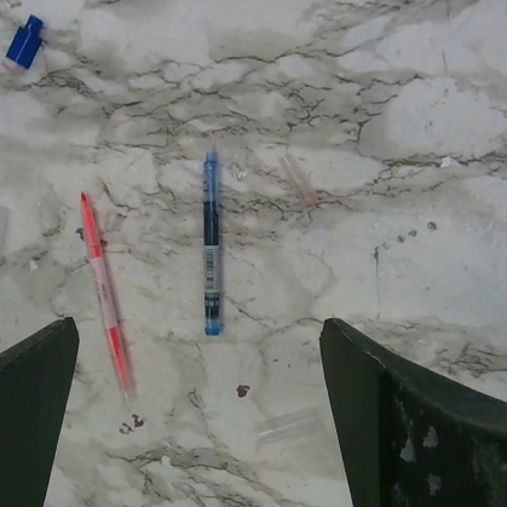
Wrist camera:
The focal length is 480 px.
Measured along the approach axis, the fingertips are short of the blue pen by twelve centimetres.
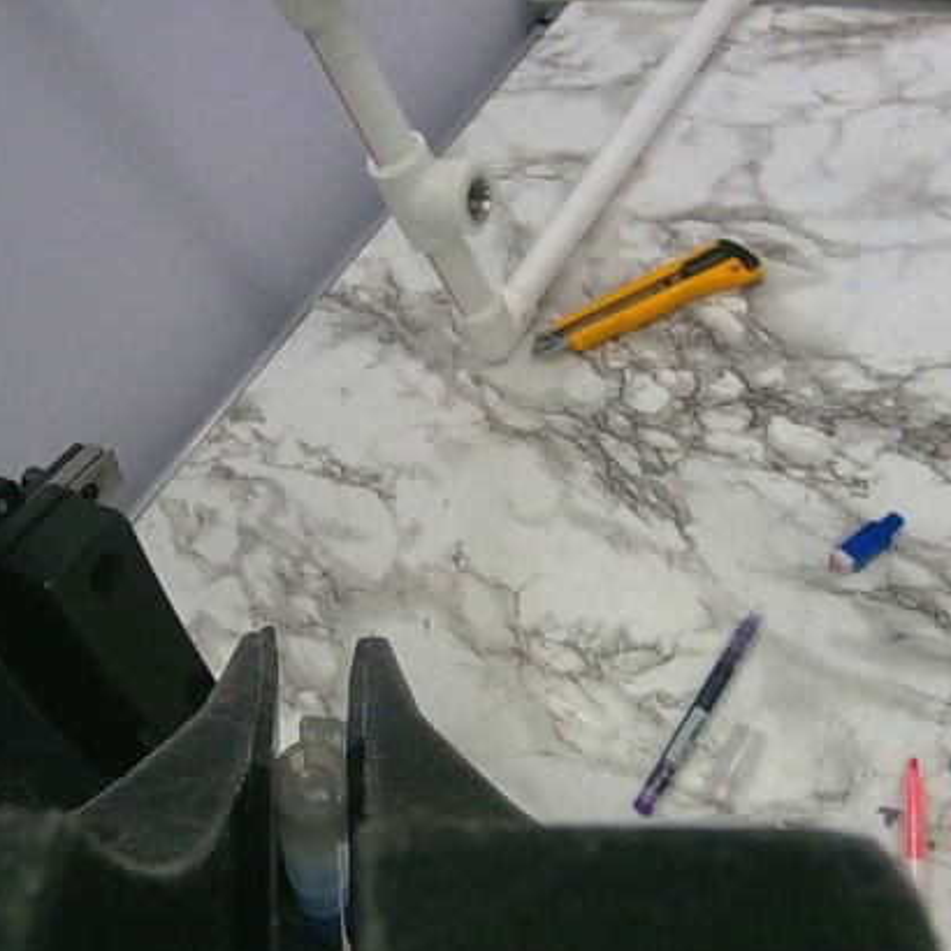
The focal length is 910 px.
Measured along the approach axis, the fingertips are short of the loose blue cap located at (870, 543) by twenty-one centimetres.
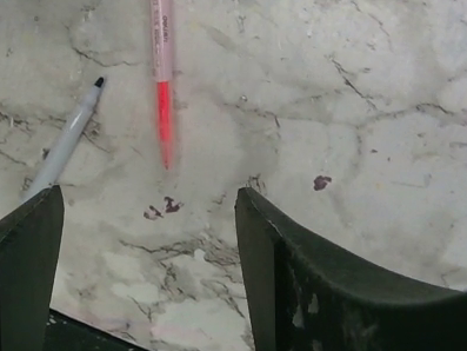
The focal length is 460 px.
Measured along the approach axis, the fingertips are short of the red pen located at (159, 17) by ten centimetres.
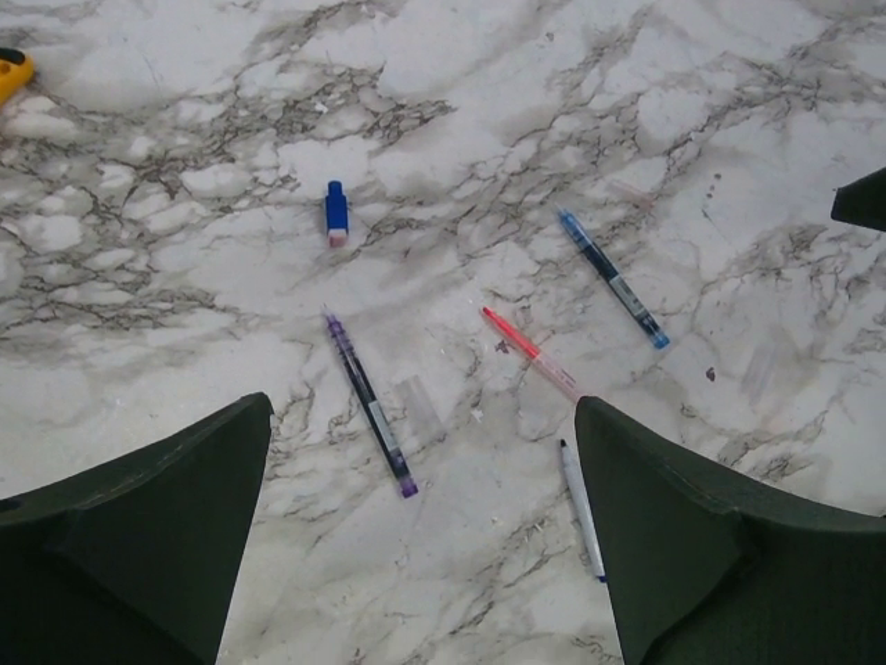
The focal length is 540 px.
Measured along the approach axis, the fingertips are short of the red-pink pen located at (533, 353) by thirteen centimetres.
